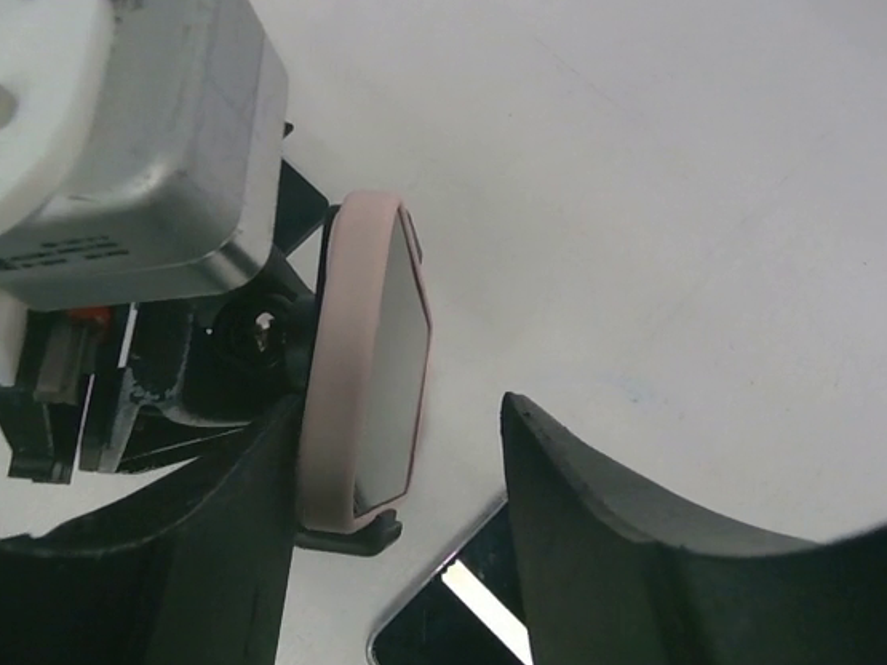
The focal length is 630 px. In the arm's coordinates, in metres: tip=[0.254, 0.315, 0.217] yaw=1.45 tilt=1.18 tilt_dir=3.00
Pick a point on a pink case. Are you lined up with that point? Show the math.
Pink case: pixel (366, 222)
Going straight down, the gripper lands at: (394, 475)
Gap right in the picture ≈ -0.009 m
Gap up in the picture ≈ 0.035 m
Picture right, in the arm's axes = (cos(yaw), sin(yaw)) = (cos(1.45), sin(1.45)) = (0.121, 0.993)
Picture up, in the arm's axes = (-sin(yaw), cos(yaw)) = (-0.993, 0.121)
Move = gap right * picture right + gap up * picture up = -0.009 * (0.121, 0.993) + 0.035 * (-0.993, 0.121) = (-0.036, -0.005) m
Target = tip + move = (0.254, 0.315) + (-0.036, -0.005) = (0.218, 0.310) m
Distance to move = sqrt((-0.036)^2 + (-0.005)^2) = 0.036 m
Lined up (within 0.02 m)? 0.036 >= 0.02, so no
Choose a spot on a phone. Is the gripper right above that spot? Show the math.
Phone: pixel (373, 331)
Going straight down, the gripper lands at: (394, 475)
Gap right in the picture ≈ -0.007 m
Gap up in the picture ≈ 0.011 m
Picture right, in the arm's axes = (cos(yaw), sin(yaw)) = (cos(1.45), sin(1.45)) = (0.121, 0.993)
Picture up, in the arm's axes = (-sin(yaw), cos(yaw)) = (-0.993, 0.121)
Move = gap right * picture right + gap up * picture up = -0.007 * (0.121, 0.993) + 0.011 * (-0.993, 0.121) = (-0.012, -0.006) m
Target = tip + move = (0.254, 0.315) + (-0.012, -0.006) = (0.242, 0.309) m
Distance to move = sqrt((-0.012)^2 + (-0.006)^2) = 0.013 m
Lined up (within 0.02 m)? 0.013 < 0.02, so yes
